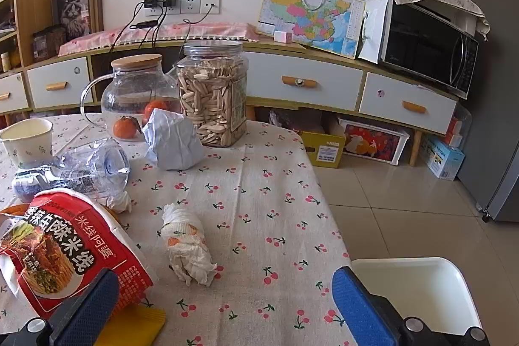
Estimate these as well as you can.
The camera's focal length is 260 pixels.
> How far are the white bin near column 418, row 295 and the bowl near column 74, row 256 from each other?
44.5 cm
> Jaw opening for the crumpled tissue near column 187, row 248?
3.3 cm
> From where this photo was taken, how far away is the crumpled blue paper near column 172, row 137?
30.2 cm
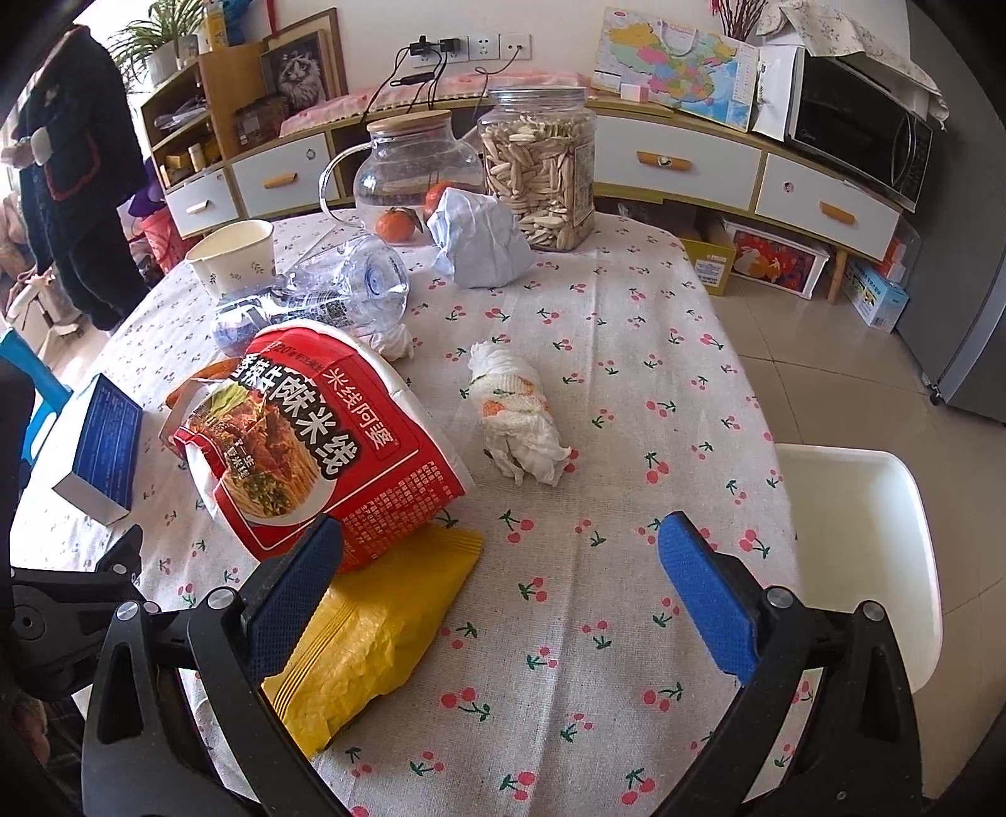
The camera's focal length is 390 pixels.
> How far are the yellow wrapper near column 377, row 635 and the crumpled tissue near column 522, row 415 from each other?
11.3 cm
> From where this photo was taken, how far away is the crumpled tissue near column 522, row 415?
17.6 cm
